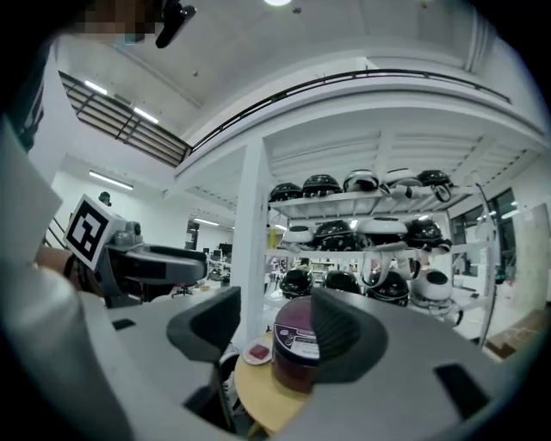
What distance is the surface at <273, 118> from the camera at in m? Number only.
1.29
What distance is the white pillar near <250, 232> from the camera at in m? Number only.
1.07
What distance is the surface at <191, 184> from the camera at in m? Number only.
2.34
What distance is the surface at <235, 196> from the camera at in m? Number only.
3.43
What distance is the surface at <245, 233> from the camera at in m? Number only.
1.09
